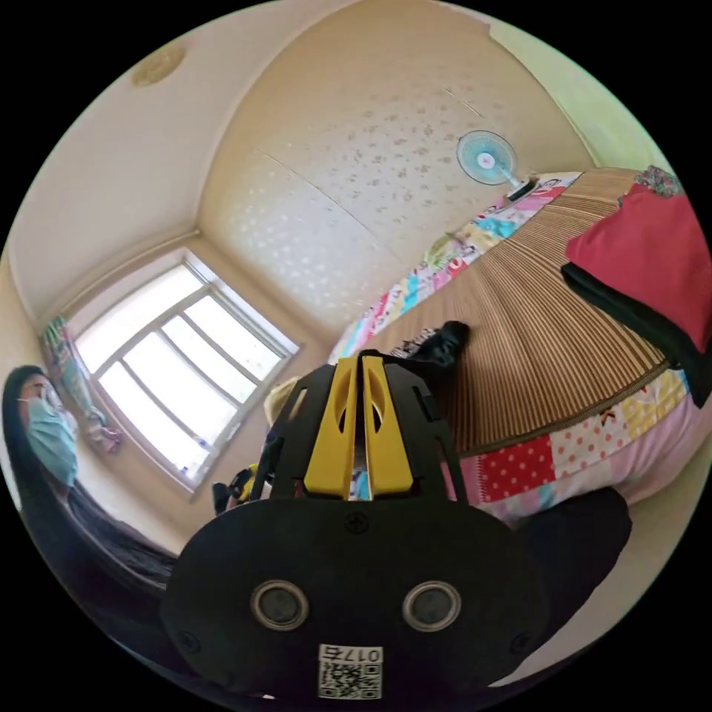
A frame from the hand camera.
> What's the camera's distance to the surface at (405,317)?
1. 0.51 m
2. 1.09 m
2.
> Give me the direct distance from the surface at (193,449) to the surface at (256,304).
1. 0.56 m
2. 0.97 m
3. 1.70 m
3.
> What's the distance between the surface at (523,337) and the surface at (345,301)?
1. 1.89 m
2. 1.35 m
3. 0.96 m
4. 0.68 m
1.
